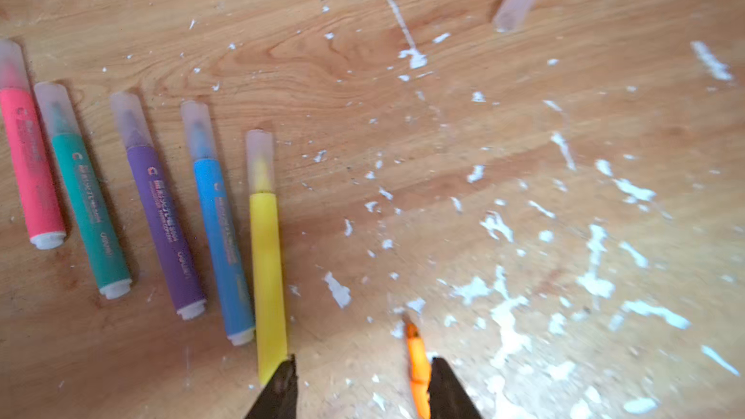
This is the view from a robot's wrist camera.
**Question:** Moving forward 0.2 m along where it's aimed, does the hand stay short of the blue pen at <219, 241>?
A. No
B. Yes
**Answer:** A

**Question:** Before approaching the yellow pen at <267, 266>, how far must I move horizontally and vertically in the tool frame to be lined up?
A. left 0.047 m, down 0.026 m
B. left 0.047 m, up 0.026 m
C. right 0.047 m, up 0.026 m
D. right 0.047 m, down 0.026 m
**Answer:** A

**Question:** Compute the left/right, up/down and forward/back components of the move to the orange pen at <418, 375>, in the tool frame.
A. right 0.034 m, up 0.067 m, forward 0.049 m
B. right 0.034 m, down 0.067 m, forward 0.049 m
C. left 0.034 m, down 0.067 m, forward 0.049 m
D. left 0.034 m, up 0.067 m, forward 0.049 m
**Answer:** B

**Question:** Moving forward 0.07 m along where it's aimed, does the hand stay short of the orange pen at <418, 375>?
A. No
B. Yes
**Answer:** A

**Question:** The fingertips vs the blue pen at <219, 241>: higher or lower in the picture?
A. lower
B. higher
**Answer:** A

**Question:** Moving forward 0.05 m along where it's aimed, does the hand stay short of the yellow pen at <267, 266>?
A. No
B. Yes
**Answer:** B

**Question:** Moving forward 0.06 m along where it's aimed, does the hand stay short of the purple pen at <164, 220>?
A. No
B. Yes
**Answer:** B

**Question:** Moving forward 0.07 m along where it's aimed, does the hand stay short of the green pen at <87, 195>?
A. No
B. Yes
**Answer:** B

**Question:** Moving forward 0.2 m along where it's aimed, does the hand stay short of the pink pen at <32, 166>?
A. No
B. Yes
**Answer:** A

